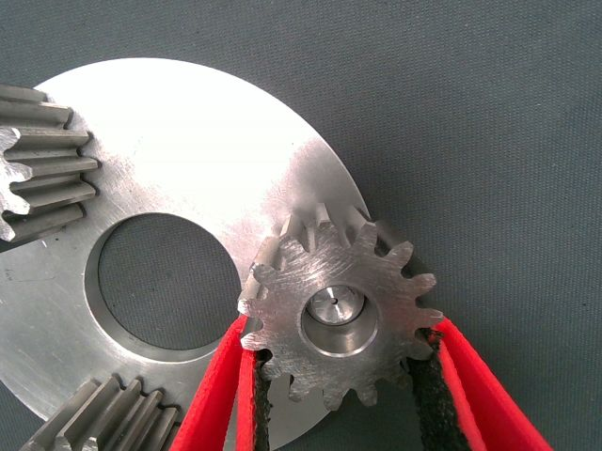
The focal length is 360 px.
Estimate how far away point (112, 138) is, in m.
0.10
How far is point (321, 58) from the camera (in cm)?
10.3
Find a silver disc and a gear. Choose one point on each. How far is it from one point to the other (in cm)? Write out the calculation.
Silver disc: pixel (193, 145), depth ≈ 10.2 cm
Gear: pixel (331, 298), depth ≈ 8.4 cm
Offset across the image ≈ 5.5 cm
Depth offset = 10.2 - 8.4 = 1.8 cm
Distance = √(offset across the image² + depth offset²) = √(5.5² + 1.8²) = 5.8 cm
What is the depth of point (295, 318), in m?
0.07
